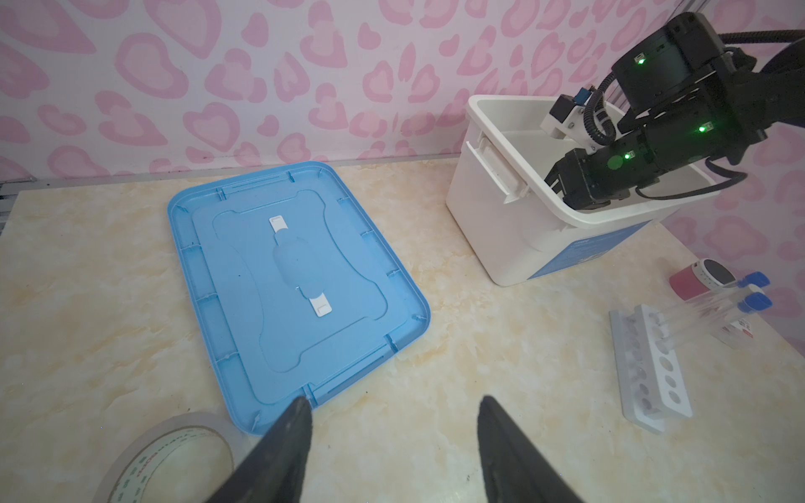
Relative to the white bin located at (529, 236), is steering to the left a move away from or toward it?
Away from
Would the white bin located at (529, 236) mostly fit inside a crop of the image's right half?
Yes
